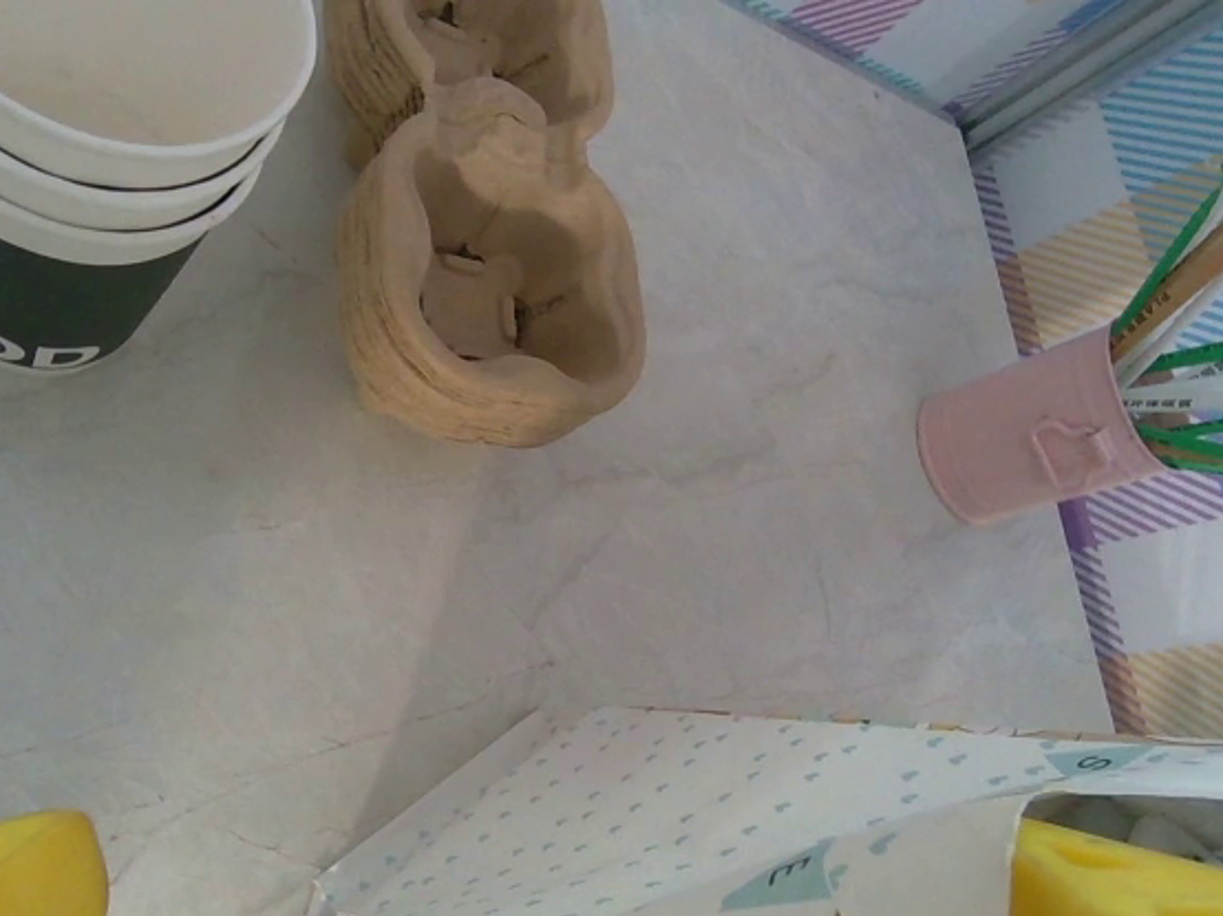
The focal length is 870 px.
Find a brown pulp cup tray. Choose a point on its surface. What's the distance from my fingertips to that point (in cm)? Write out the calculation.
Where the fingertips would meet: at (515, 860), depth ≈ 9.3 cm
Brown pulp cup tray: at (488, 270), depth ≈ 33.9 cm
Ahead = object depth - fingertip depth = 33.9 - 9.3 = 24.6 cm
Right of the fingertips ≈ -0.8 cm
Down from the fingertips ≈ -13.8 cm
Distance = √(ahead² + right² + down²) = √(24.6² + (-0.8)² + (-13.8)²) = 28.2 cm
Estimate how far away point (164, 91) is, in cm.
17.4
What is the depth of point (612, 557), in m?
0.391
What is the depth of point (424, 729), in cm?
32.0
